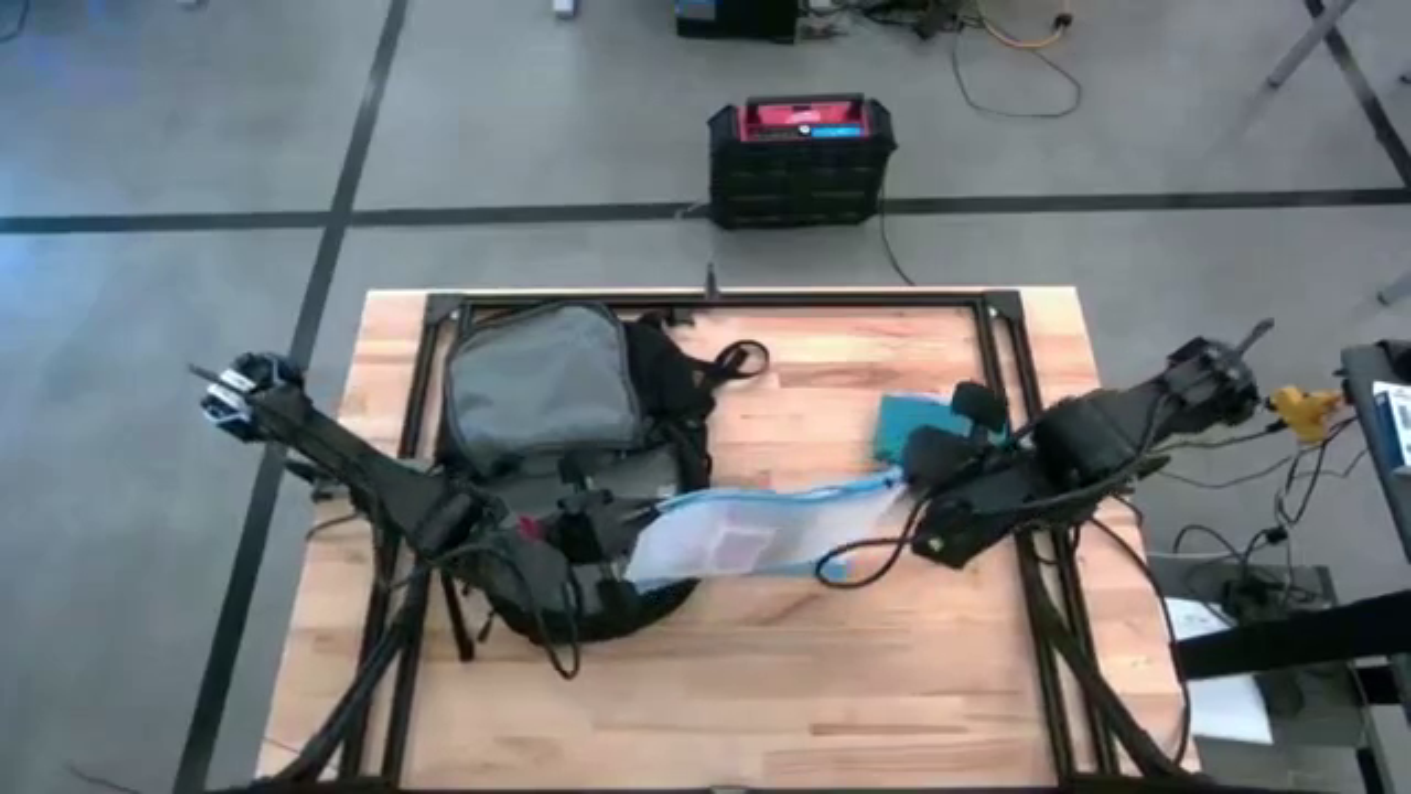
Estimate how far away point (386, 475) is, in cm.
65.5
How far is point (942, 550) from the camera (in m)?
0.683
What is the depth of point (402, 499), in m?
0.648
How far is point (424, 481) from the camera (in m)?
0.655
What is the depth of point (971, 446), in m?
0.668
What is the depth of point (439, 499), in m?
0.651
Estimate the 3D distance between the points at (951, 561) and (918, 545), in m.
0.035
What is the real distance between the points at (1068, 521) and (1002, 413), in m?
0.285
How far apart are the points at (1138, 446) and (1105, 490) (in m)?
0.042
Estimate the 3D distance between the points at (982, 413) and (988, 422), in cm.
1.2
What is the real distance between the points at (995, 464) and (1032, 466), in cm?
6.7
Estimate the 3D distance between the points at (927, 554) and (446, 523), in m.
0.457
